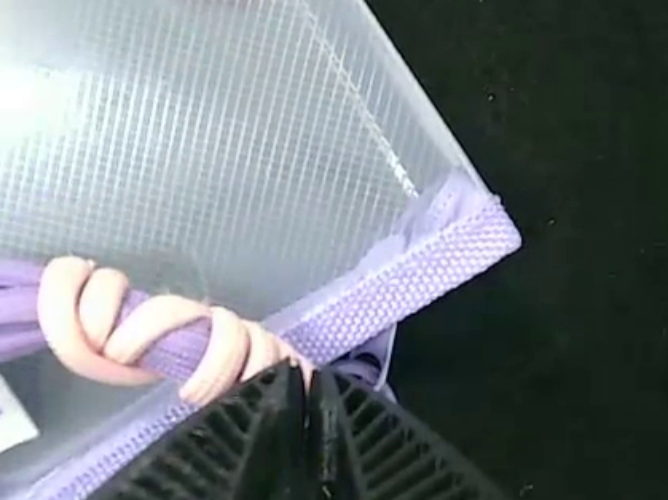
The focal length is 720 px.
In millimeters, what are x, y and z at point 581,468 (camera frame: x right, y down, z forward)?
(59, 53, 171)

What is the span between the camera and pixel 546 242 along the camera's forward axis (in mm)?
172

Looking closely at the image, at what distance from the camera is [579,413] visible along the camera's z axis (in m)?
0.17

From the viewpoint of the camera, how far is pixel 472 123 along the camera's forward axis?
6.74 inches

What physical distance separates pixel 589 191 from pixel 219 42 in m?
0.09

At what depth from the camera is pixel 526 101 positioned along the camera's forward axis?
0.17 metres

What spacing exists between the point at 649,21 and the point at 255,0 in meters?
0.10

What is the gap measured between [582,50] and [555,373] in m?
0.08

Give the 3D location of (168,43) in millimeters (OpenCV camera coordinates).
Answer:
(-36, -45, 161)

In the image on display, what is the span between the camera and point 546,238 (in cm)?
17.2

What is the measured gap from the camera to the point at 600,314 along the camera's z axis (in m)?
0.17

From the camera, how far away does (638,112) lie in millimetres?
176

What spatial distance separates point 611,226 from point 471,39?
0.06 m

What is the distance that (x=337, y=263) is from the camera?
0.544 feet

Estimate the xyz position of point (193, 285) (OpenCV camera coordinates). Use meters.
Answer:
(-0.030, 0.008, 0.153)

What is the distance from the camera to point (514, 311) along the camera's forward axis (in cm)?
17.0

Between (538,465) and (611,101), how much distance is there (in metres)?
0.09

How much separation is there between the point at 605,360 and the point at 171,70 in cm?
12.1
